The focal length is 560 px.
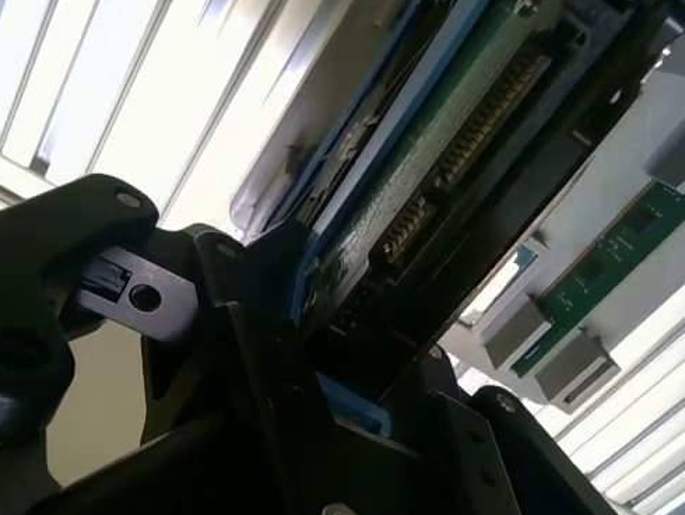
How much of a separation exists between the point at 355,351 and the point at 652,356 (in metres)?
0.249

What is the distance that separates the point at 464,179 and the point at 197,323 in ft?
0.194

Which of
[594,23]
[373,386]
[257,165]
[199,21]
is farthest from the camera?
[257,165]

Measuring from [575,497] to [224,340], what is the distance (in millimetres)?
68

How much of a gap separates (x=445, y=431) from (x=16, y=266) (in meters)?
0.075

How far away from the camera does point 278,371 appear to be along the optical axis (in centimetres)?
8.5

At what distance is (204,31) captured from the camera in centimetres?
23.4

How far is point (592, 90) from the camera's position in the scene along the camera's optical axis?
103mm

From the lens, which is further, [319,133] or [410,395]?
[319,133]

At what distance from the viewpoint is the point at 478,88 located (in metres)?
0.111

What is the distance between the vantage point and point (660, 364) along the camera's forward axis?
309 mm

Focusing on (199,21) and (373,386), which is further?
(199,21)

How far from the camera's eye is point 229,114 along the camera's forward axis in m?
0.249

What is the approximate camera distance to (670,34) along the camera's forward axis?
3.97 inches

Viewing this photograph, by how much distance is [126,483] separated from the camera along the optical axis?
65 mm

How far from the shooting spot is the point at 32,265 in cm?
8.0

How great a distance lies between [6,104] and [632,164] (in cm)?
28.5

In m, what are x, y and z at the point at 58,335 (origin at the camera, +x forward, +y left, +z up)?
(0.072, 0.038, -0.010)

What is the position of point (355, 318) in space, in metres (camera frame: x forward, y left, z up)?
(0.119, -0.003, -0.013)

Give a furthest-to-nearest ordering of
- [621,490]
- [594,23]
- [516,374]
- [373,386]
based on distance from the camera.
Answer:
[621,490] > [516,374] > [373,386] > [594,23]

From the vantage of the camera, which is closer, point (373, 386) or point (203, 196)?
point (373, 386)

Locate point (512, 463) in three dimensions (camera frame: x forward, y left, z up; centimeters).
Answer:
(10.8, -3.3, -4.0)

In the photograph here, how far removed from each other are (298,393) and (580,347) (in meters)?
0.243
